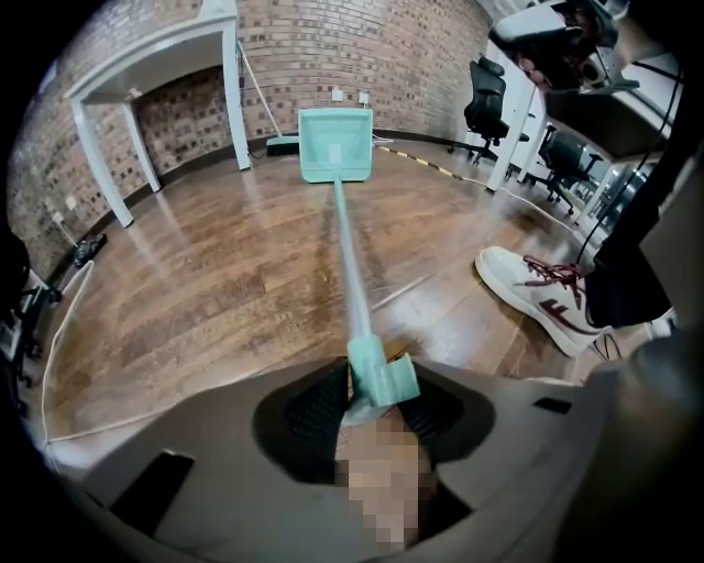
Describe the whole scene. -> A gripper holds the handle of a light green dustpan over a wooden floor in a room with brick walls. A white table stands on the left, and black office chairs and a desk are on the right. A person's foot in a light-coloured shoe is also in view.
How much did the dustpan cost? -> Can't tell from the photo.
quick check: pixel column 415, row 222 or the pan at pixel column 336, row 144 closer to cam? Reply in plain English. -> Between pixel column 415, row 222 and the pan at pixel column 336, row 144, the one more in the foreground is pixel column 415, row 222.
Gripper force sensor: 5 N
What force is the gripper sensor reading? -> The gripper force sensor reads 5 N.
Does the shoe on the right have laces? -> Yes, it does.
